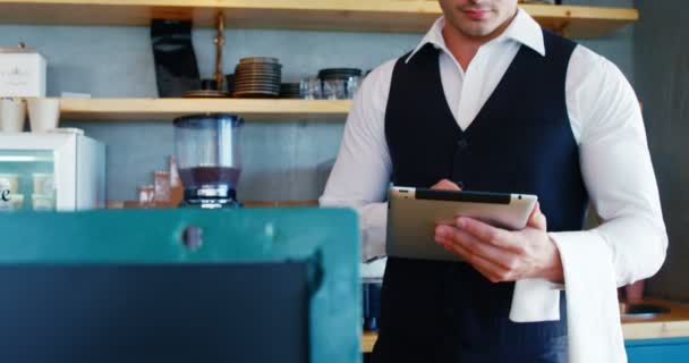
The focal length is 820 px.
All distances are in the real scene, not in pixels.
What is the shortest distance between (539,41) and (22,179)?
1837 mm

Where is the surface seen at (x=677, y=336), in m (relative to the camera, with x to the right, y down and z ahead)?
(0.97, 0.45, 2.40)

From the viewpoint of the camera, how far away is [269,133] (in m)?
3.08

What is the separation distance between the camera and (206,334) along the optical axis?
44 centimetres

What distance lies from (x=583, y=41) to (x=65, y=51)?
78.5 inches

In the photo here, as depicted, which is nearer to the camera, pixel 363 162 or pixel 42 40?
pixel 363 162

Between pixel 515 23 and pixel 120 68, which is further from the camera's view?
pixel 120 68

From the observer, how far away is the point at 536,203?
117 cm

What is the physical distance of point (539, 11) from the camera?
2.89 meters

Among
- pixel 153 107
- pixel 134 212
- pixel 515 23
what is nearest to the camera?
pixel 134 212

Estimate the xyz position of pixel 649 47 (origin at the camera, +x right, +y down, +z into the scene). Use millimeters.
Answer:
(1163, -511, 3121)

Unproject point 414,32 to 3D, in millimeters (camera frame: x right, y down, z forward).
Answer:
(267, -571, 3141)

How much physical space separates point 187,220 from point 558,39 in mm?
1236

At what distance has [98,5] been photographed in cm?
272

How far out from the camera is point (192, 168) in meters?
2.86

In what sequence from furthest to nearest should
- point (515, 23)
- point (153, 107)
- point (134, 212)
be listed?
point (153, 107)
point (515, 23)
point (134, 212)

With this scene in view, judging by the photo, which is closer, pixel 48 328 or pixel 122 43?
pixel 48 328

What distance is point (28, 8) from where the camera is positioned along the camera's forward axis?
2.74 metres

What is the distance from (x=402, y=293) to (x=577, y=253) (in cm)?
41

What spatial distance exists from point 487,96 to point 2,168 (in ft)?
5.88

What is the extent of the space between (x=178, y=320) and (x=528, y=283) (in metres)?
0.92

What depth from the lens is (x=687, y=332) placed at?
7.88 ft

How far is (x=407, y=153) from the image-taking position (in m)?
1.54
